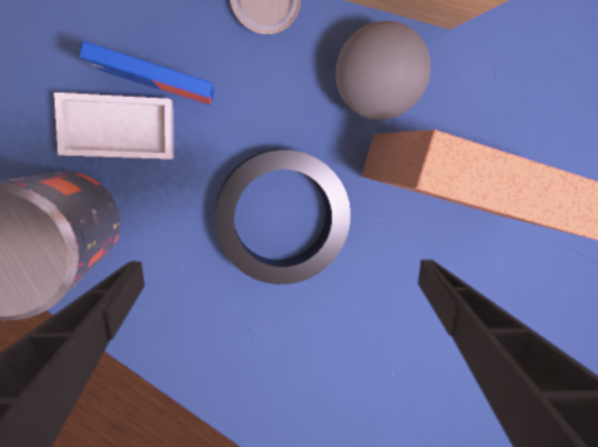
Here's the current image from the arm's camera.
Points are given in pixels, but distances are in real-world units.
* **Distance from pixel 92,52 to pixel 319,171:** 16.9 centimetres
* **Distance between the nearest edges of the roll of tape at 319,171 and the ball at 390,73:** 4.4 centimetres
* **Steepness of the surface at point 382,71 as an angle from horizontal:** 22°
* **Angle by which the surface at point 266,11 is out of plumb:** 90°
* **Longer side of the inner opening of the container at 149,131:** 6.9 centimetres
